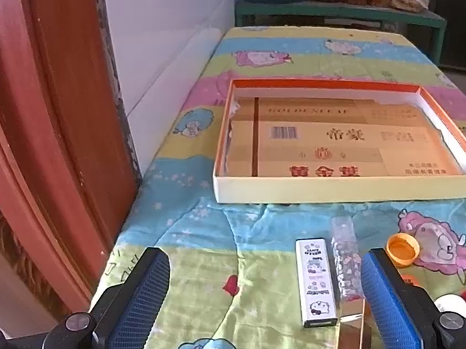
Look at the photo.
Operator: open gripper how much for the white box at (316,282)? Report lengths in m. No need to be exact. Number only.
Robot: 0.03
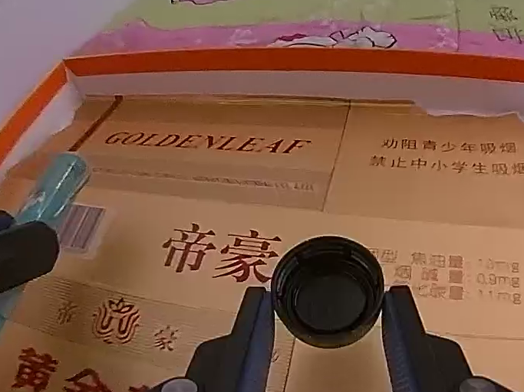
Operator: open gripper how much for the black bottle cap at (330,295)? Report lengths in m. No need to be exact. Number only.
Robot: 0.03
